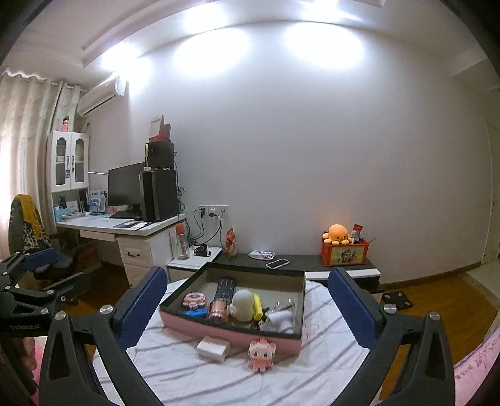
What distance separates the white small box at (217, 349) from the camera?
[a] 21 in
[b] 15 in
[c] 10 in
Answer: [c] 10 in
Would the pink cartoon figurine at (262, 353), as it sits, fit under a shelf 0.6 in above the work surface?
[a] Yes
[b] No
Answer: [b] No
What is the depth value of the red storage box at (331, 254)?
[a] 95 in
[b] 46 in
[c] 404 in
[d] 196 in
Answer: [b] 46 in
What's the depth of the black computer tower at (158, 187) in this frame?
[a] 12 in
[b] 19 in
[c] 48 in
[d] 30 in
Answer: [c] 48 in
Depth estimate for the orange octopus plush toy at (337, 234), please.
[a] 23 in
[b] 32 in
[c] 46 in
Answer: [c] 46 in
